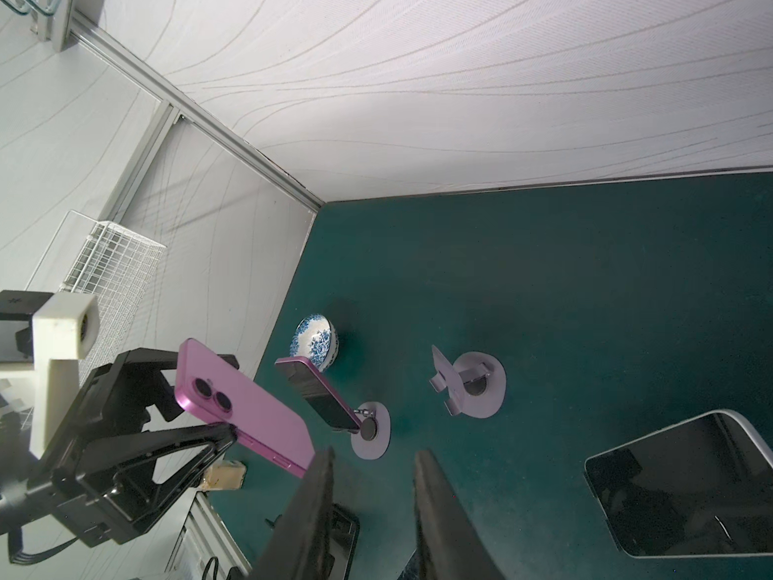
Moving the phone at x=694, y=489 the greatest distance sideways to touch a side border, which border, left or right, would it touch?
Left

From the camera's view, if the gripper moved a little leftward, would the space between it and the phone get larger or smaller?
Larger

